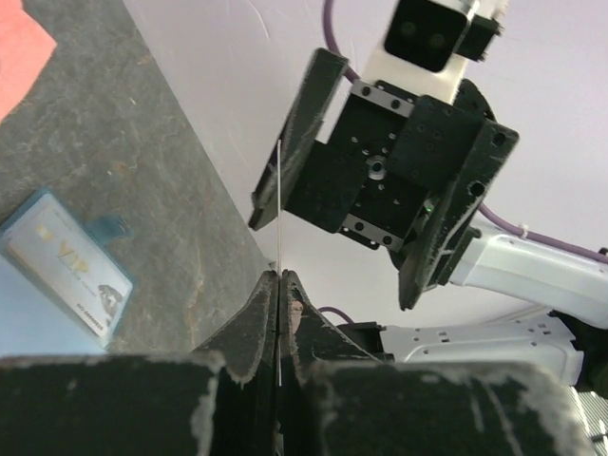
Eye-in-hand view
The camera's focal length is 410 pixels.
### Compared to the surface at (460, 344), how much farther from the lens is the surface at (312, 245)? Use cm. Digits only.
31.0

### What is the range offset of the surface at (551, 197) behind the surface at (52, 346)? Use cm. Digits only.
43.8

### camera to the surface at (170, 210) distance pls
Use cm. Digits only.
45.3

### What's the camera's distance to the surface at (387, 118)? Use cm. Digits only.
26.2

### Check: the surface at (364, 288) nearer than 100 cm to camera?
Yep.

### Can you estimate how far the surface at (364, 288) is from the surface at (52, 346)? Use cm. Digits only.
60.4

